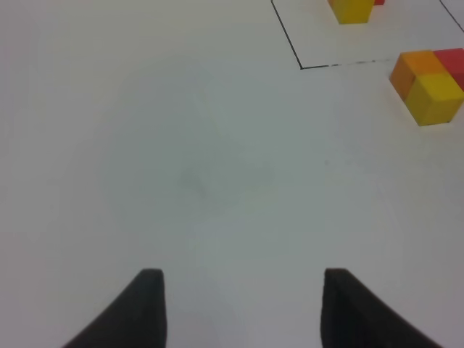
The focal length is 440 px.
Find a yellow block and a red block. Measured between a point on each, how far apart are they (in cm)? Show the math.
Yellow block: pixel (436, 98), depth ≈ 47.2 cm
Red block: pixel (452, 58), depth ≈ 50.9 cm
Offset across the image ≈ 6.3 cm
Depth offset = 50.9 − 47.2 = 3.7 cm
Distance = √(offset across the image² + depth offset²) = √(6.3² + 3.7²) = 7.3 cm
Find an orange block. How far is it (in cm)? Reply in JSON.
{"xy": [413, 64], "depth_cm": 50.5}
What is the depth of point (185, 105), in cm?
50.0
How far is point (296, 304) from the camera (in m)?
0.364
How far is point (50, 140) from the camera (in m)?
0.458
